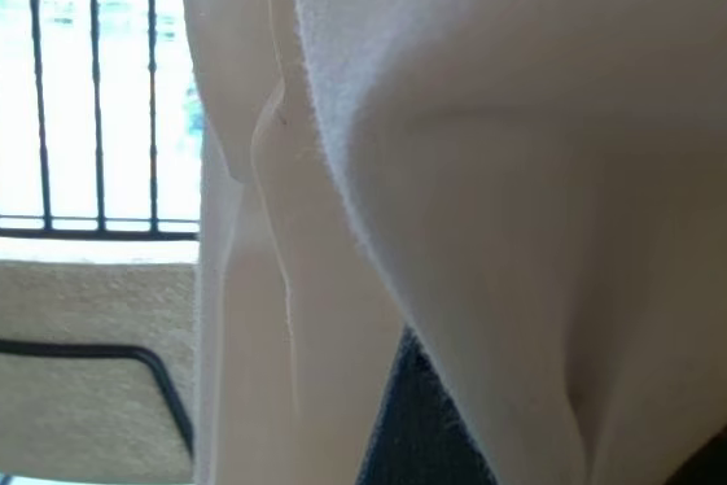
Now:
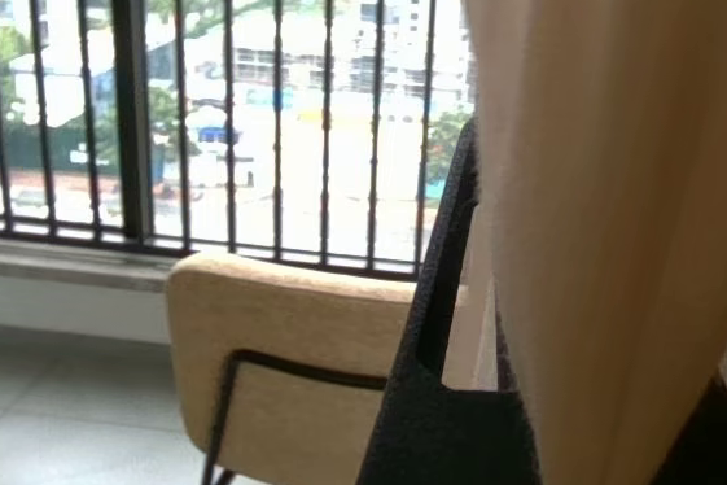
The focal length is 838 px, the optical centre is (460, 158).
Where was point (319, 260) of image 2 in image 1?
[42, 224]
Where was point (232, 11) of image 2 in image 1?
out of view
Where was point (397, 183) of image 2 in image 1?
[125, 137]
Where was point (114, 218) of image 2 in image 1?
out of view
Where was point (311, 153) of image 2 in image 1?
[23, 109]
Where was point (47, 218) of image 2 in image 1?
out of view
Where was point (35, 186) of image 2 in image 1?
out of view
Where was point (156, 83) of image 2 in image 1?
out of view
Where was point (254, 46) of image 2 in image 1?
out of view
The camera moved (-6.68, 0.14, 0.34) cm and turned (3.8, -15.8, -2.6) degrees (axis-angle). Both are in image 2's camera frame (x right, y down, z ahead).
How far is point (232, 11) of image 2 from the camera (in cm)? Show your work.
In image 1: out of view, so can't triangulate
Depth ≈ 201.7 cm
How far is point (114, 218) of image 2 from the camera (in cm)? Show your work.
In image 1: out of view, so can't triangulate
Depth ≈ 222.7 cm
